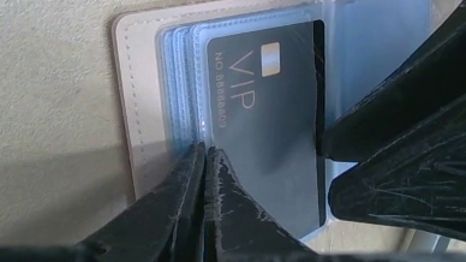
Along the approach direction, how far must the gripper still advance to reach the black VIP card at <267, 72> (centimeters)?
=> Around 3.1 centimeters.
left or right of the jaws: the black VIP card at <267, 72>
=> Right.
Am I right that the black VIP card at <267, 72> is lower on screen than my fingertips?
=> No.
